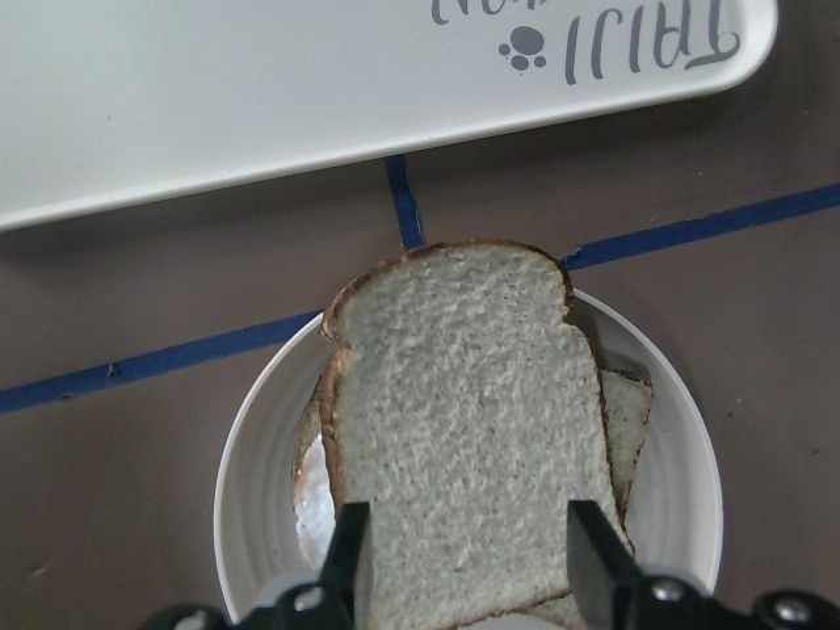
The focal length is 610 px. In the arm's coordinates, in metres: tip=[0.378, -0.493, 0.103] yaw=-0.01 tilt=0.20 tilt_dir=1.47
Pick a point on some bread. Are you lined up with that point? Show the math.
Bread: pixel (444, 432)
Spot straight below the gripper: (454, 491)
Offset right in the picture ≈ -0.003 m
Offset up in the picture ≈ 0.021 m
Picture right, in the arm's axes = (cos(yaw), sin(yaw)) = (cos(-0.01), sin(-0.01)) = (1.000, -0.010)
Picture up, in the arm's axes = (-sin(yaw), cos(yaw)) = (0.010, 1.000)
Move = offset right × picture right + offset up × picture up = -0.003 × (1.000, -0.010) + 0.021 × (0.010, 1.000) = (-0.003, 0.021) m
Goal = tip + move = (0.378, -0.493) + (-0.003, 0.021) = (0.375, -0.472) m
Length of the move = √((-0.003)² + 0.021²) = 0.021 m
Lined up (within 0.02 m)? 0.021 ≥ 0.02, so no
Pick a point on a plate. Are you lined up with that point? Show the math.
Plate: pixel (675, 517)
Spot straight below the gripper: (454, 491)
Offset right in the picture ≈ 0.094 m
Offset up in the picture ≈ -0.020 m
Picture right, in the arm's axes = (cos(yaw), sin(yaw)) = (cos(-0.01), sin(-0.01)) = (1.000, -0.010)
Picture up, in the arm's axes = (-sin(yaw), cos(yaw)) = (0.010, 1.000)
Move = offset right × picture right + offset up × picture up = 0.094 × (1.000, -0.010) + (-0.020) × (0.010, 1.000) = (0.094, -0.021) m
Goal = tip + move = (0.378, -0.493) + (0.094, -0.021) = (0.472, -0.514) m
Length of the move = √(0.094² + (-0.021)²) = 0.096 m
Lined up (within 0.02 m)? 0.096 ≥ 0.02, so no
